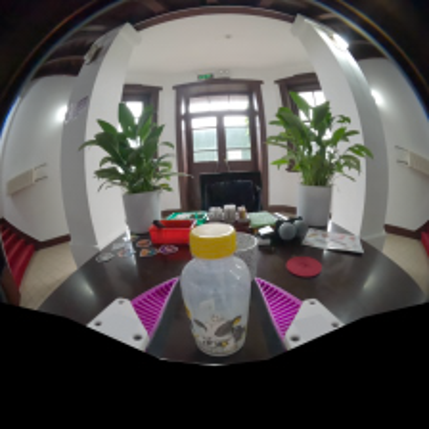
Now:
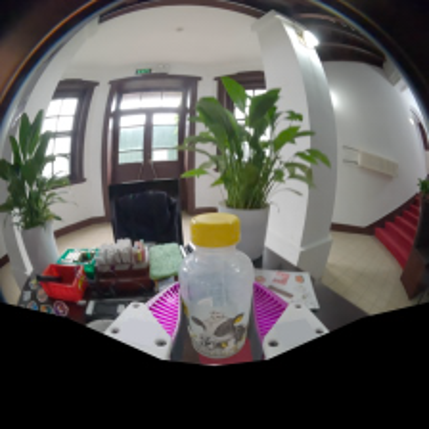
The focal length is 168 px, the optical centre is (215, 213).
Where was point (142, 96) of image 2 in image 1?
[210, 100]
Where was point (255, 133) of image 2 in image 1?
[319, 133]
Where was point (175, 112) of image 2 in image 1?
[244, 114]
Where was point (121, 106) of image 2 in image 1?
[190, 109]
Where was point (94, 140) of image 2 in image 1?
[168, 140]
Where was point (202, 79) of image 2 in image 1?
[263, 83]
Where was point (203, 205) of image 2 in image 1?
[276, 203]
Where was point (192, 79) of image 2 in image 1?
[255, 83]
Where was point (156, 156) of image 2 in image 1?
[230, 155]
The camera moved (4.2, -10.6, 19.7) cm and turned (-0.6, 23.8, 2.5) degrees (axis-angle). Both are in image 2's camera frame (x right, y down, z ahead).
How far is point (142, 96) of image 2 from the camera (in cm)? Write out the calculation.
Match in image 1: (210, 100)
Lens distortion: too large to triangulate
Estimated depth ≈ 259.9 cm
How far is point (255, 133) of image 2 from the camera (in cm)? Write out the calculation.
Match in image 1: (319, 133)
Lens distortion: too large to triangulate
Estimated depth ≈ 46.8 cm
